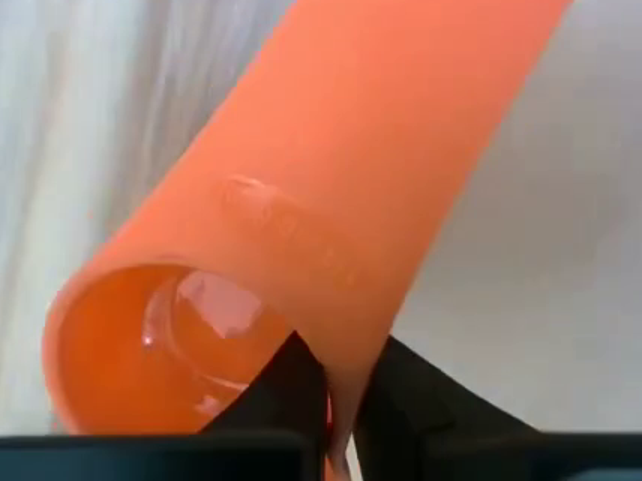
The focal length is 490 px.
1. Let me check the distance from the point at <366, 429> to the point at <135, 3>. Give it in cm. Just the number.
10.5
2. Let me check the distance from the point at <320, 402> to the point at <515, 345>. Give it in cm. Just the number.
8.0
3. Let me check the distance from the point at <519, 210> to the point at <459, 96>. Give it in cm. Just the number.
3.3
4. I want to know how far the point at <519, 210> is from the camera. Give it in cm. Just the number.
11.8
5. Camera distance of the point at <459, 96>? Give it in cm. Just the number.
10.3
